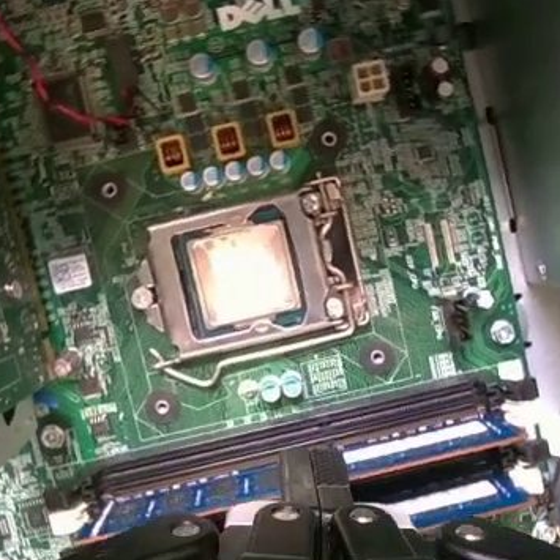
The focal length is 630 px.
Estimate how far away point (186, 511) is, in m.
0.19
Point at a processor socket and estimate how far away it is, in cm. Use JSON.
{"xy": [238, 278], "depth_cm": 20.5}
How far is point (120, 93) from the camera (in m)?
0.21
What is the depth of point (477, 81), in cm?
21.5
